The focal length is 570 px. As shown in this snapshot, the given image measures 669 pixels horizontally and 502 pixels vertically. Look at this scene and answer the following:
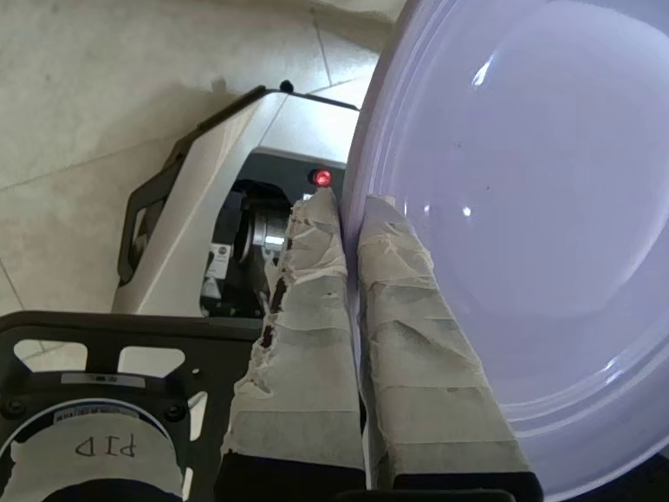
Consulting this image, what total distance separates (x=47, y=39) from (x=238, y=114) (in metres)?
0.385

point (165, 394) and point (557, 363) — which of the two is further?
point (165, 394)

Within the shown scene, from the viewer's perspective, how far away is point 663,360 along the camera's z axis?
21.3 centimetres

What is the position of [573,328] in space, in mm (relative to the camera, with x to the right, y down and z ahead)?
(86, 28, 209)

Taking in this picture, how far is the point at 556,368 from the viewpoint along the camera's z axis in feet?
0.685

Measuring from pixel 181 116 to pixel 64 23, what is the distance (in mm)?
245

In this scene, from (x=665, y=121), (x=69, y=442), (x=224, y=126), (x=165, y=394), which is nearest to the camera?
(x=665, y=121)

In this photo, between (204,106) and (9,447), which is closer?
(9,447)

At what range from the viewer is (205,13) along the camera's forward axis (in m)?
0.995

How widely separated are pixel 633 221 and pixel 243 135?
2.292 feet

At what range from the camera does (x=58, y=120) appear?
3.143 ft

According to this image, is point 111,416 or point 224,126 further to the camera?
point 224,126

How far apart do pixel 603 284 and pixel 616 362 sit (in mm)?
30

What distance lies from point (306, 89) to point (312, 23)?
12.3 centimetres

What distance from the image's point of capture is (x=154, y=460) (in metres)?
0.249

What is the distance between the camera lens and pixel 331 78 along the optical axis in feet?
3.664

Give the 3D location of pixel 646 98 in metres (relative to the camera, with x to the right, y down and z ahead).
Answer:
(0.102, -0.050, 0.189)

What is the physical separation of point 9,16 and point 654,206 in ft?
3.315

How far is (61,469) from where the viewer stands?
0.218m

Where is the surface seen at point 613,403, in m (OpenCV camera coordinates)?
(0.102, 0.056, 0.211)

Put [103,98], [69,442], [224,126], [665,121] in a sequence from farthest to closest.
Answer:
[103,98] → [224,126] → [69,442] → [665,121]

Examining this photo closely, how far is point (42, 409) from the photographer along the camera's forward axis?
25.6cm

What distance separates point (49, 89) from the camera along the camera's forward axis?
36.97 inches
